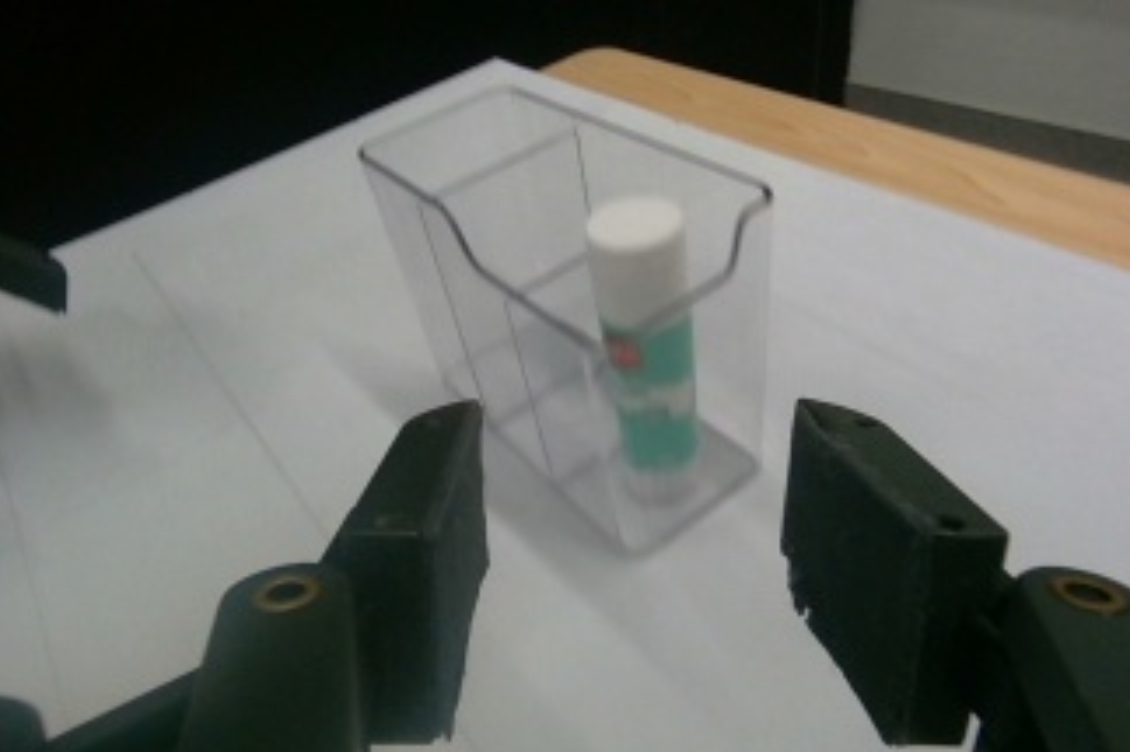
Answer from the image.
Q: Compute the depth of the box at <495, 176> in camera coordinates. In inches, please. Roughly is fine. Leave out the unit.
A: 9
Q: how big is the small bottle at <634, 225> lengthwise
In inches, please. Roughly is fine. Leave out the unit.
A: 4
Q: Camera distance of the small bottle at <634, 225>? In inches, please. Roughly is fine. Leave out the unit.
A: 9
